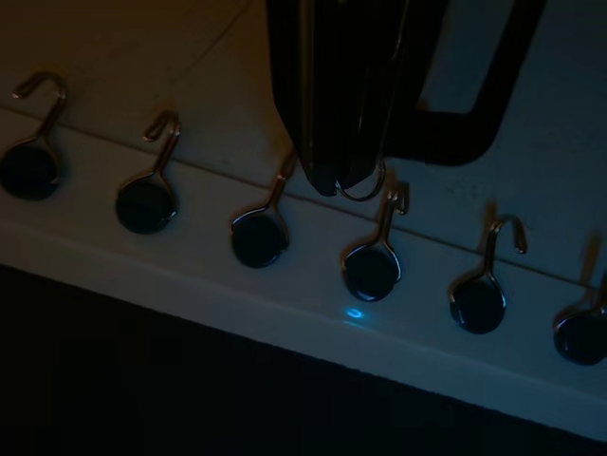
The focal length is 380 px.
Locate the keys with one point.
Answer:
(362, 183)

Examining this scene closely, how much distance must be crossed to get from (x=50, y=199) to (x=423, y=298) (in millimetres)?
122

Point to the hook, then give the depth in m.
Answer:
[378, 249], 0.117 m

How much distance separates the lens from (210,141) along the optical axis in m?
0.119

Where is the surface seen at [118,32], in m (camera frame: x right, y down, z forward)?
(-0.060, -0.064, 0.118)

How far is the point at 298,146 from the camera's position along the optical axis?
0.283ft

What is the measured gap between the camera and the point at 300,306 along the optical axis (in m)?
0.119

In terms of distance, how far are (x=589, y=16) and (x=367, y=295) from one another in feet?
0.370

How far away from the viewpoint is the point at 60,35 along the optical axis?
4.61 inches

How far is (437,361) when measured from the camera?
0.393ft

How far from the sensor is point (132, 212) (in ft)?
0.377

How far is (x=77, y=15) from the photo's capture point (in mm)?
117

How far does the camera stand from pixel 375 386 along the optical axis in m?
0.123

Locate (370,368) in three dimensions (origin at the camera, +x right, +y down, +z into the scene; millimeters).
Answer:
(21, 44, 121)

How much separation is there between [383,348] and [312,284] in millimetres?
31

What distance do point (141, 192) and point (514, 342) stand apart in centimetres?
12.8
